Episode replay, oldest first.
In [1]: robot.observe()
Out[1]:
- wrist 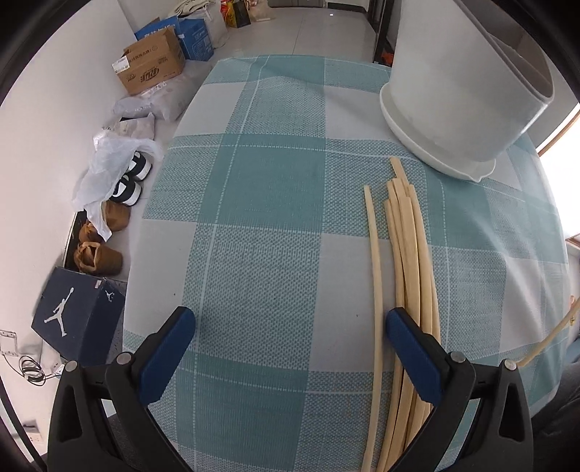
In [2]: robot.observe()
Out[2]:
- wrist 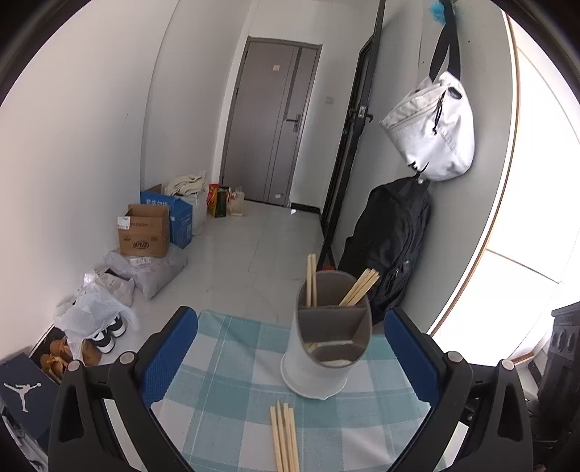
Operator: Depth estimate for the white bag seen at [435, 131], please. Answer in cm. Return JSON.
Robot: {"answer_cm": 32.0}
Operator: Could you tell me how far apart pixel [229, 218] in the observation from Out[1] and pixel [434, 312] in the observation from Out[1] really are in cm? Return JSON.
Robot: {"answer_cm": 12.8}
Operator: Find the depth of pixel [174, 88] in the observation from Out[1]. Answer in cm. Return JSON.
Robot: {"answer_cm": 61.0}
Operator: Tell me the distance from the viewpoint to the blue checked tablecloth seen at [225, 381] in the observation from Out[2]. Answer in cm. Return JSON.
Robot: {"answer_cm": 28.8}
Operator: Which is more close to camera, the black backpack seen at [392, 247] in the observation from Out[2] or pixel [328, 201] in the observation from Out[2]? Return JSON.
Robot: {"answer": "black backpack seen at [392, 247] in the observation from Out[2]"}
